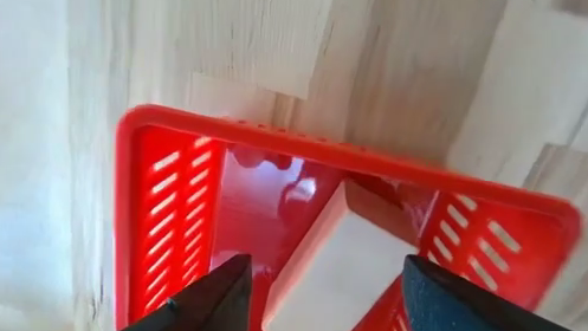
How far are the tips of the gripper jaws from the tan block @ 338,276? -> 2.5 cm.
